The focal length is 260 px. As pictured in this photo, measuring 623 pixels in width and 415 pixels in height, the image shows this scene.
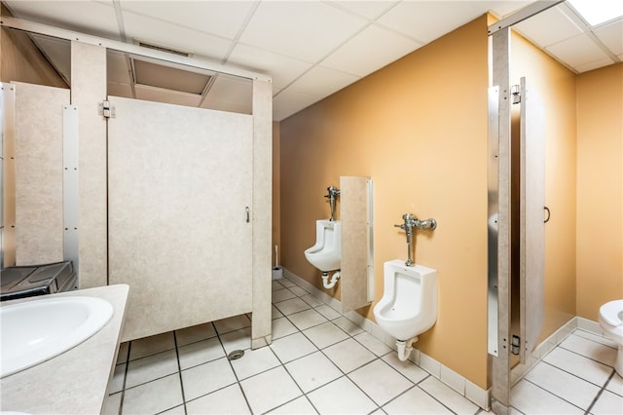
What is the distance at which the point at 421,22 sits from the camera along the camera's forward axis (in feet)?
5.47

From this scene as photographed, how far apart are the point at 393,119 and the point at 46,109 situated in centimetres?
238

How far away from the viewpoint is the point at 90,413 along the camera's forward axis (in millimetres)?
561

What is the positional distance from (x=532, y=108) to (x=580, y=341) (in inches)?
82.8

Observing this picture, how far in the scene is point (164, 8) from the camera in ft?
5.02

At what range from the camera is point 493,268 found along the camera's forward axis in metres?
1.58

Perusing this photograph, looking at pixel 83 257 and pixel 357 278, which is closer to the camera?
pixel 83 257

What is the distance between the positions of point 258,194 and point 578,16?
244 cm

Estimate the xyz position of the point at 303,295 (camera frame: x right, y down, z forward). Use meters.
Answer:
(-0.11, 1.13, 3.36)

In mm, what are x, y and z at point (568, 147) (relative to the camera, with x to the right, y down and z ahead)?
(2203, -514, 2252)

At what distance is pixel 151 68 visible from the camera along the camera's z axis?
7.53ft

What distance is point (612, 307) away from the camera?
1.95 metres

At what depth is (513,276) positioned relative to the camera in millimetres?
1670

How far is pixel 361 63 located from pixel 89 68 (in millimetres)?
1948

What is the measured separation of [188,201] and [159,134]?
0.52m

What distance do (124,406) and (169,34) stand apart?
95.7 inches

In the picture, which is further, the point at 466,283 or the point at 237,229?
the point at 237,229

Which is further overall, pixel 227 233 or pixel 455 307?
pixel 227 233

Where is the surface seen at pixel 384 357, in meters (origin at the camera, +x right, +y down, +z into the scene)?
(0.59, 1.22, 2.14)

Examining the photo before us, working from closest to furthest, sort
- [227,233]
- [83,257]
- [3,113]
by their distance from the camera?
[3,113] → [83,257] → [227,233]

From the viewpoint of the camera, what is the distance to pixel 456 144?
1759 mm

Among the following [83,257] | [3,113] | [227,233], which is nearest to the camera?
[3,113]

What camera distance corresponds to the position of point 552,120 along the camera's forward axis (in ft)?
6.86
